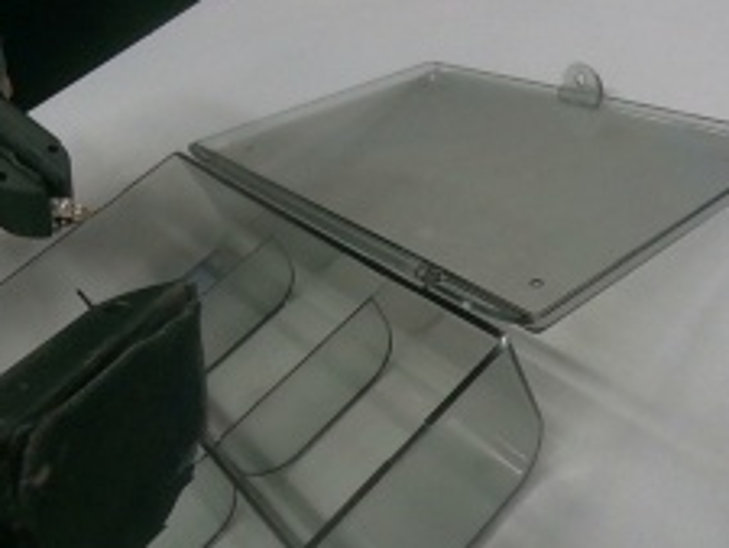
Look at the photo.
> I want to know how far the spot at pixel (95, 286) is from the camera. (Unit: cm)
Approximately 27.8 cm.
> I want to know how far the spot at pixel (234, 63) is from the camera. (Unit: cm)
Approximately 44.7 cm.
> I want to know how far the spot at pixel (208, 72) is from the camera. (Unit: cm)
Approximately 45.4 cm.
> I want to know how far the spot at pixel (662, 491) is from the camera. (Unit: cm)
Approximately 15.3 cm.
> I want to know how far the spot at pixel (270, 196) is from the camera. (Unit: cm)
Approximately 22.1 cm.
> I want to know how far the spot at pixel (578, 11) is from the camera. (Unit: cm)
Approximately 32.0 cm.
